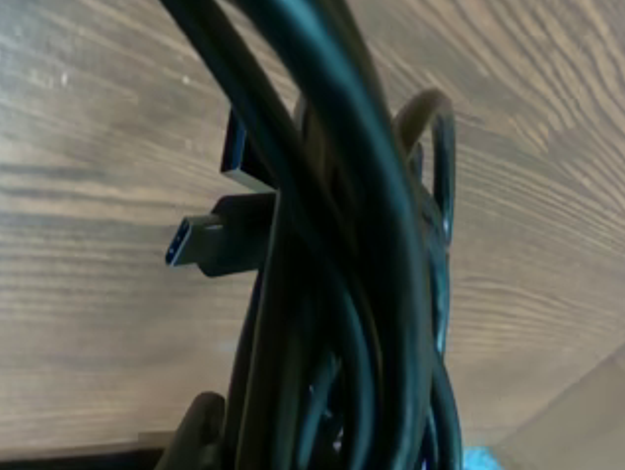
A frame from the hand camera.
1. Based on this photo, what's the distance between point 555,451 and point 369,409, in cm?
89.8 centimeters
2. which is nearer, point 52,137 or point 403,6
point 52,137
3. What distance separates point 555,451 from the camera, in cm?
88.6 centimeters
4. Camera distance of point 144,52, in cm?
20.7 centimeters
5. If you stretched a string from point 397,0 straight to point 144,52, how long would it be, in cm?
10.0 centimeters
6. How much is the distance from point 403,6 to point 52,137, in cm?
14.0 centimeters
